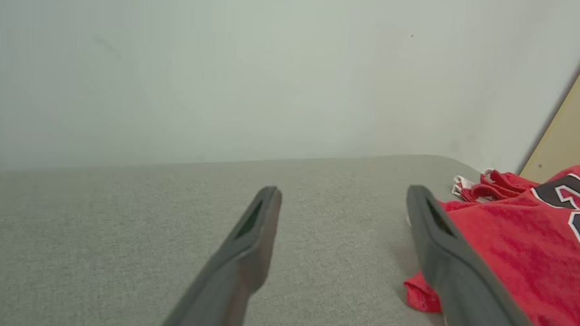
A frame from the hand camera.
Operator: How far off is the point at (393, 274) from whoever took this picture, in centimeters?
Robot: 26.6 centimeters
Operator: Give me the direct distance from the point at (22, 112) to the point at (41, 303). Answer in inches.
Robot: 14.3 inches
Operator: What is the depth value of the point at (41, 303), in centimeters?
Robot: 19.6 centimeters
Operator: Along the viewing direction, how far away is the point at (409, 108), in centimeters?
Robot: 76.5 centimeters
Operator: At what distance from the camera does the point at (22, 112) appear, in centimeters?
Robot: 45.1 centimeters
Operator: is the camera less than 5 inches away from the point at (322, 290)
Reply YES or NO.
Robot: NO
